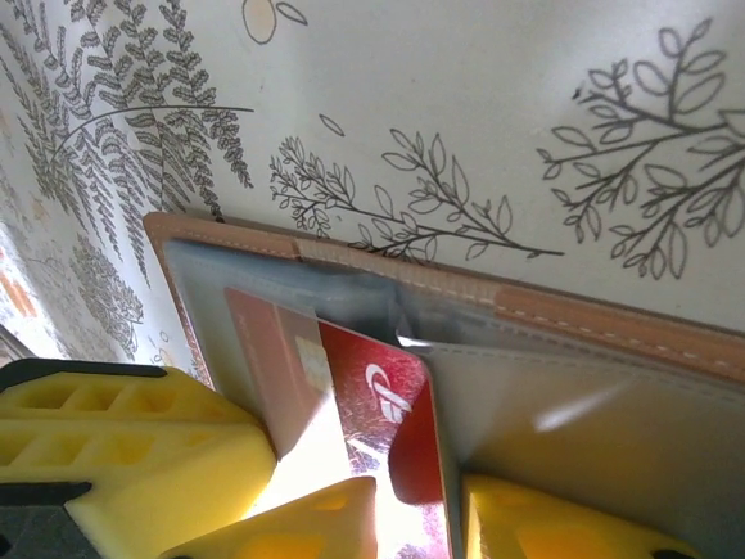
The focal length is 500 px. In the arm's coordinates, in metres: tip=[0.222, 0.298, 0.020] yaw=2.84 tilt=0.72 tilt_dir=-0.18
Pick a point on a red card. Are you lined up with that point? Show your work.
Red card: at (401, 431)
Going straight down, the gripper lands at: (421, 499)
Offset right in the picture ≈ -0.004 m
Offset up in the picture ≈ 0.016 m
Picture right, in the arm's axes = (cos(yaw), sin(yaw)) = (cos(2.84), sin(2.84)) = (-0.955, 0.297)
Picture up, in the arm's axes = (-sin(yaw), cos(yaw)) = (-0.297, -0.955)
Move = offset right * picture right + offset up * picture up = -0.004 * (-0.955, 0.297) + 0.016 * (-0.297, -0.955) = (-0.001, -0.016) m
New position = tip + move = (0.222, 0.298) + (-0.001, -0.016) = (0.221, 0.282) m
Length of the move = sqrt((-0.001)^2 + (-0.016)^2) = 0.016 m
Lined up (within 0.02 m)? 0.016 < 0.02, so yes
